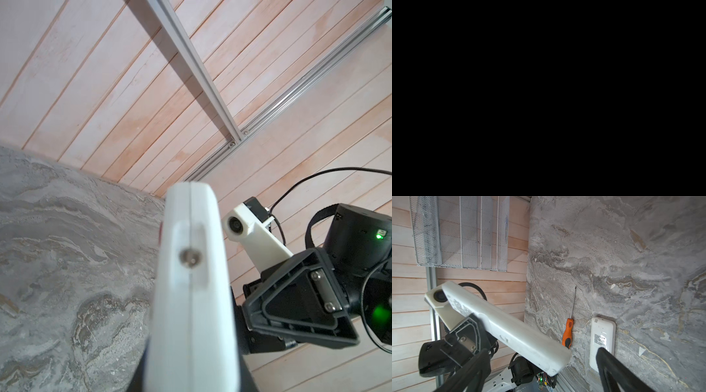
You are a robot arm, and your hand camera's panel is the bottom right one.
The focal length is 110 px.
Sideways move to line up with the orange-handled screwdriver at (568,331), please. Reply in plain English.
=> Roughly 89mm to the right.
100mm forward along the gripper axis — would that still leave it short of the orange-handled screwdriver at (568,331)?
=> yes
